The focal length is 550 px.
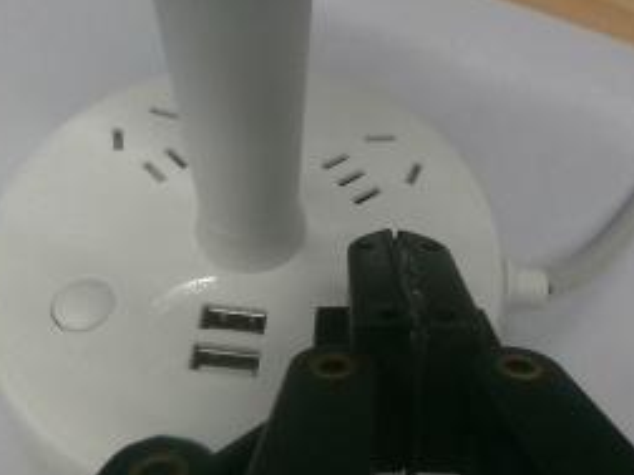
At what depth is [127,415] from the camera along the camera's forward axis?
0.100 m

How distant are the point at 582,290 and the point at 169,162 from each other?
0.119 metres

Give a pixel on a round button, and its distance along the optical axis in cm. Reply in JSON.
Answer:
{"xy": [81, 305], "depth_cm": 11.2}

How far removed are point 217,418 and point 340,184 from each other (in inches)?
2.39

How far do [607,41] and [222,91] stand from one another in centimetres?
20.6

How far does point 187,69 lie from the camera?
0.081 metres

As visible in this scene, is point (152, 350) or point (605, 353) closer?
point (152, 350)

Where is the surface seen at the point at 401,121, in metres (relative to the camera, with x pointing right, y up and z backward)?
(0.023, 0.031, -0.147)

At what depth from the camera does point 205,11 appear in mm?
71

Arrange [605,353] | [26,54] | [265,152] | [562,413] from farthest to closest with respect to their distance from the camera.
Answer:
[26,54] > [605,353] > [265,152] > [562,413]

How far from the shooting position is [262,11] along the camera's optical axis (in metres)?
0.073

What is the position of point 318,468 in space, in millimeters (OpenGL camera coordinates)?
(0, -23, -55)

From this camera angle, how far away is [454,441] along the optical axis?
75 millimetres

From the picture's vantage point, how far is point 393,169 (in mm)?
136

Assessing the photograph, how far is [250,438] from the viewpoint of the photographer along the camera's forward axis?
0.229ft

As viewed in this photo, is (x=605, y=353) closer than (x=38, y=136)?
Yes

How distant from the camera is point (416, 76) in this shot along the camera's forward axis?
8.00 inches

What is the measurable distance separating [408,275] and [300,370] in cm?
2.6

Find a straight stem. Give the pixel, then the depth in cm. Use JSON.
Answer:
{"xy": [232, 91], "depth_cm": 8.2}
